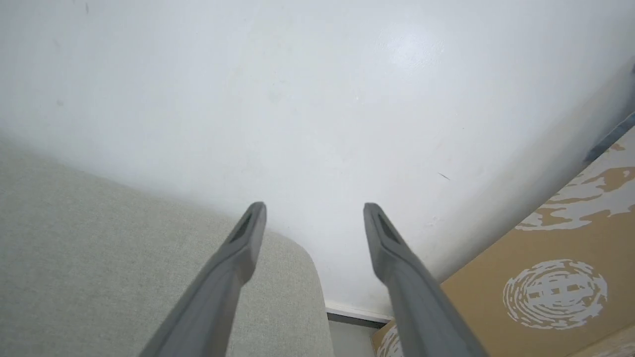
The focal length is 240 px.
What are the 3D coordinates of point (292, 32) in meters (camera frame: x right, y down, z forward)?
(-0.037, -0.247, 0.362)

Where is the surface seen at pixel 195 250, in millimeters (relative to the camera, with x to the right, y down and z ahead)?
(-164, 71, 328)

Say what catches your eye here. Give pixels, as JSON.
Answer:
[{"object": "tan cardboard box", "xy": [545, 287]}]

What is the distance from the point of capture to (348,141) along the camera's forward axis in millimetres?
455

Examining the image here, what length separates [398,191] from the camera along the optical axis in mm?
529

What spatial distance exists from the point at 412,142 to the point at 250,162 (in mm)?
311

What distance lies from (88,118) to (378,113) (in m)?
0.472

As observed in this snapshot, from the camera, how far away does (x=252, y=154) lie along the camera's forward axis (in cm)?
44.0

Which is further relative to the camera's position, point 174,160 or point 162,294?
point 174,160

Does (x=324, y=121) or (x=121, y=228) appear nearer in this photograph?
(x=121, y=228)

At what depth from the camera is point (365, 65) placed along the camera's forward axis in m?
0.397

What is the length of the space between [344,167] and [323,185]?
54mm

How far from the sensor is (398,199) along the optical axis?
0.540 m

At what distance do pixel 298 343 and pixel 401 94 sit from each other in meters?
0.421

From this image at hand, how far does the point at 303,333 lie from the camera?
319 millimetres

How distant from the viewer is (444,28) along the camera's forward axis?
0.383 metres

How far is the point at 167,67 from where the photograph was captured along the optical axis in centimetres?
35.7

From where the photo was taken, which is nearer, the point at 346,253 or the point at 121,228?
the point at 121,228
